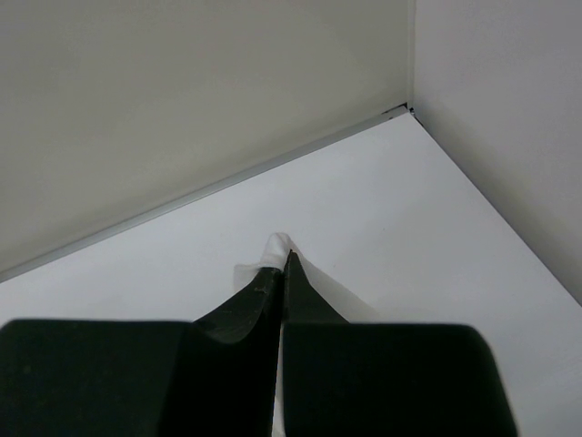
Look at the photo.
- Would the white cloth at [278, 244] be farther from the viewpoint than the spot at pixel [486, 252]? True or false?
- True.
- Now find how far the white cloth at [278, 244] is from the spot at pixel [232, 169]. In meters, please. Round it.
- 0.20 meters.
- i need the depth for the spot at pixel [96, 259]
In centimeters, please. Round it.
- 63 centimeters.
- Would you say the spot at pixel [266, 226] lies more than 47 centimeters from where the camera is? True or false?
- True.
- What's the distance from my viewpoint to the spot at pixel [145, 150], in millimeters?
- 589 millimeters.
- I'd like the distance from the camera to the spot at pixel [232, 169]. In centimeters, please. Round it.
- 68 centimeters.
